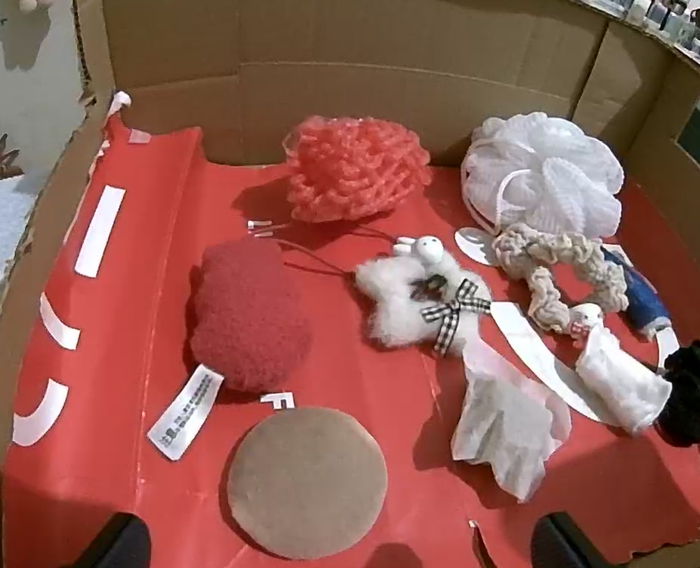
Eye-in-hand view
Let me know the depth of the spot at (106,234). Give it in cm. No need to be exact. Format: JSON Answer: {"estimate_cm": 19}
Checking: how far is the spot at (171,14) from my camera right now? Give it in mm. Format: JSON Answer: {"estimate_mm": 196}
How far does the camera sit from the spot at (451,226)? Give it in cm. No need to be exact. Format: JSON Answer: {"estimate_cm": 26}
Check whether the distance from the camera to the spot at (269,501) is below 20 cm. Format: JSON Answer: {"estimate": true}
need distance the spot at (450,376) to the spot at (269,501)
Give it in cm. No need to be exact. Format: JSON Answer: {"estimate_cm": 9}
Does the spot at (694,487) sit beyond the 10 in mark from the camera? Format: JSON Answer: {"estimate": false}
